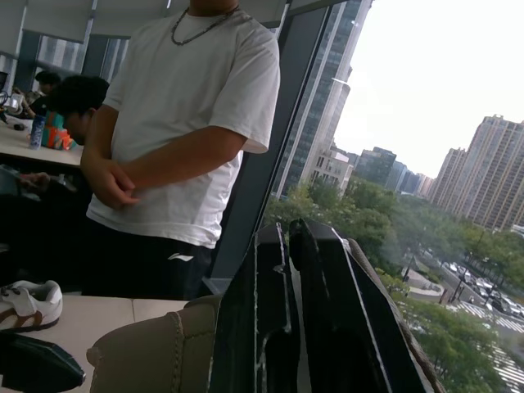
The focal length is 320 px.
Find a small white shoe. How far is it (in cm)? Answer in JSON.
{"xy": [29, 306], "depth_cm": 45.7}
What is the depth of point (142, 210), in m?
0.794
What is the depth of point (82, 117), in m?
1.174
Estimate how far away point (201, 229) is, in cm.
82.6
